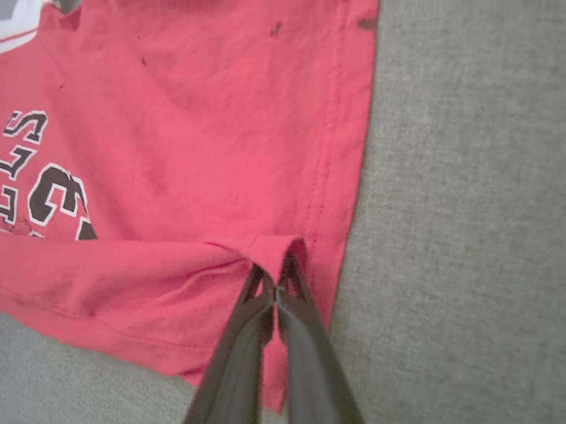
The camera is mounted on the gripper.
front-most of pixel (505, 36), pixel (37, 127)	pixel (505, 36)
pixel (505, 133) observed depth (centimetres)	9.3
pixel (152, 403) distance to camera (centimetres)	12.9
lens-to-pixel (549, 103) distance (centimetres)	9.0
